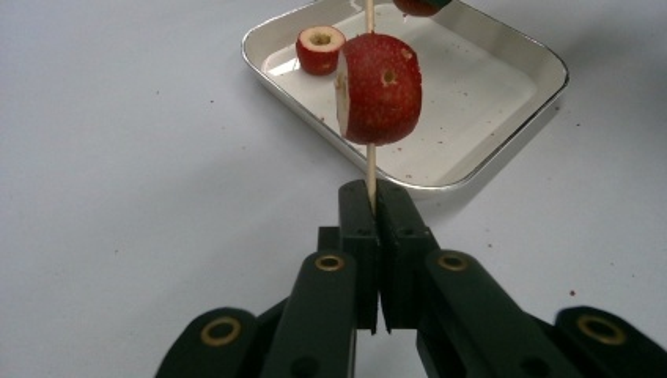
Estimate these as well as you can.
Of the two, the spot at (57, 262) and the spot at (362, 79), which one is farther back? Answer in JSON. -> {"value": "spot at (57, 262)"}
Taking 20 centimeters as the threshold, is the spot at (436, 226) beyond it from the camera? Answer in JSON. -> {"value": false}
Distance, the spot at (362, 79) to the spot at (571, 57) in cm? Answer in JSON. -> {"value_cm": 23.2}
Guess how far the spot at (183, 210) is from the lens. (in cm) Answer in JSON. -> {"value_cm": 15.3}
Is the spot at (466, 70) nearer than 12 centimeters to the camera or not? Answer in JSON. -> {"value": false}
